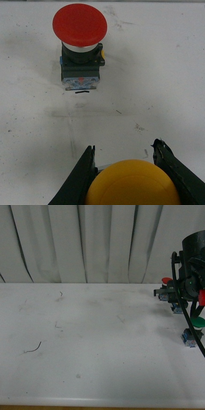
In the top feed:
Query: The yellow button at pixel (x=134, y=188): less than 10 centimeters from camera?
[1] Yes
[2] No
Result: 1
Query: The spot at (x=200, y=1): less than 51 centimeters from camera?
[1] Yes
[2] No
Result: 1
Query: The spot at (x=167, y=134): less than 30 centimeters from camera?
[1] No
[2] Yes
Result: 2
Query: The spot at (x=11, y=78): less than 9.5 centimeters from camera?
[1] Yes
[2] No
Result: 2
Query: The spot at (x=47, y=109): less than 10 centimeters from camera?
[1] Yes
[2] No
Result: 2
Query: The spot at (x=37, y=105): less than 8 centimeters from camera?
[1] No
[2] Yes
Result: 1
